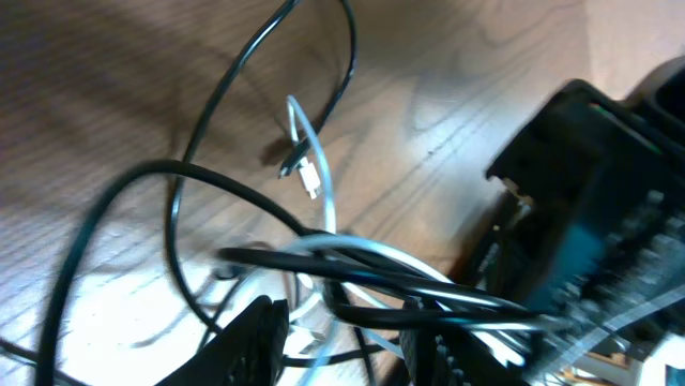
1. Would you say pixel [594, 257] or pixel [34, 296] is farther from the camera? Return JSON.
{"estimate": "pixel [34, 296]"}
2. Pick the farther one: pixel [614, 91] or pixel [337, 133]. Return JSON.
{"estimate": "pixel [614, 91]"}
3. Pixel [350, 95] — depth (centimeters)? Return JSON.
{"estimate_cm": 26.4}
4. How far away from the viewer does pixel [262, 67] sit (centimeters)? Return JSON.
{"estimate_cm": 21.3}
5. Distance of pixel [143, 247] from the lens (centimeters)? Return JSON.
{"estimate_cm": 17.4}
